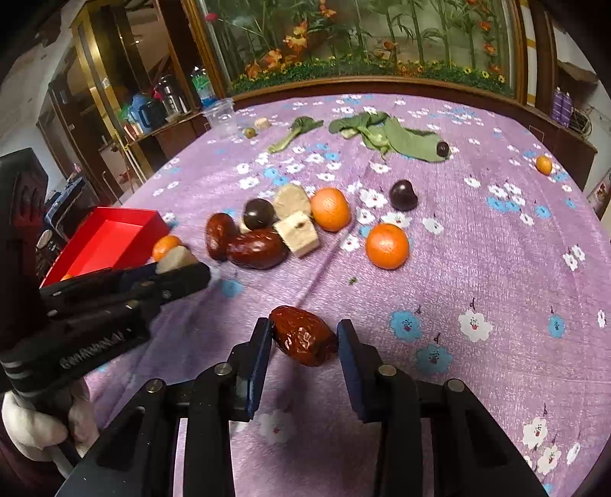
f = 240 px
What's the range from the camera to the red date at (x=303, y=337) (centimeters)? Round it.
11
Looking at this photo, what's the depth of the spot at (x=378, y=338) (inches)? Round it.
5
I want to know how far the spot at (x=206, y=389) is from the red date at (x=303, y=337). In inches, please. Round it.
2
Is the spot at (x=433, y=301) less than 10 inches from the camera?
Yep.
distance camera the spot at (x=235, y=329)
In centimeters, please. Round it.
16
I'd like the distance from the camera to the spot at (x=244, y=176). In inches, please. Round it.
12
